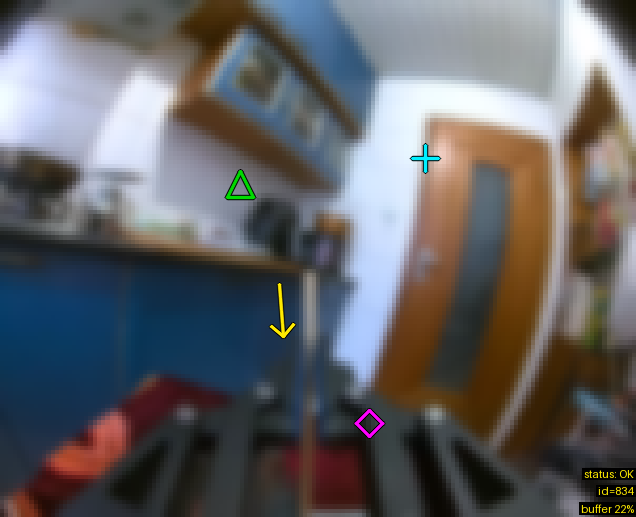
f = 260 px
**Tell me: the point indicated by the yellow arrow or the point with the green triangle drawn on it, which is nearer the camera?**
point indicated by the yellow arrow

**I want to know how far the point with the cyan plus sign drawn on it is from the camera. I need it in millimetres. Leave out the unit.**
1341

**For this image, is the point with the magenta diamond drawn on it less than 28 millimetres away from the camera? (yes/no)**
no

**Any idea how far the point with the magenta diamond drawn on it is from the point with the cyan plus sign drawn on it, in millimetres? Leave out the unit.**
1561

